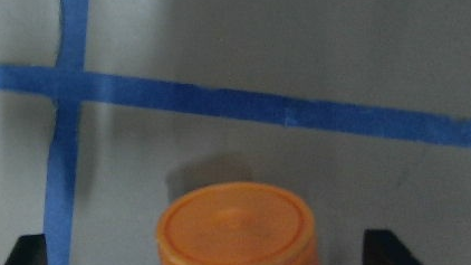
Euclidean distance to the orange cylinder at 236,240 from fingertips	2cm
